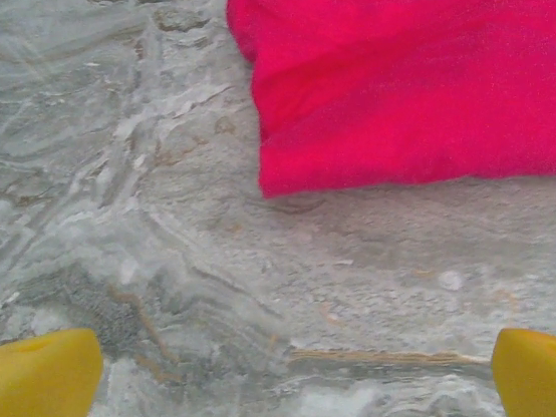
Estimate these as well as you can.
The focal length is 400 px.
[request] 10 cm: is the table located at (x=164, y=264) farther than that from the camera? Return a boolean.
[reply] True
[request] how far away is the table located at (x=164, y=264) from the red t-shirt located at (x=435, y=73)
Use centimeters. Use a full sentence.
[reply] As the crow flies, the red t-shirt located at (x=435, y=73) to the table located at (x=164, y=264) is 17.8 cm.
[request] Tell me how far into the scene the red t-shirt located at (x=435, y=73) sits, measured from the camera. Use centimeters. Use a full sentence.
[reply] The red t-shirt located at (x=435, y=73) appears at a camera distance of 19.3 cm.
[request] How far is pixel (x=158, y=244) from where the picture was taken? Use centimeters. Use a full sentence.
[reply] Pixel (x=158, y=244) has a depth from the camera of 23.4 cm.
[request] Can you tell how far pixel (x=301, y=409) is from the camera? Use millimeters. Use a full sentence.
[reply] The camera is separated from pixel (x=301, y=409) by 182 mm.
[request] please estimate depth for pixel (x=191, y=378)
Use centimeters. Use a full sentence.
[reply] The range from the camera to pixel (x=191, y=378) is 19.7 cm.
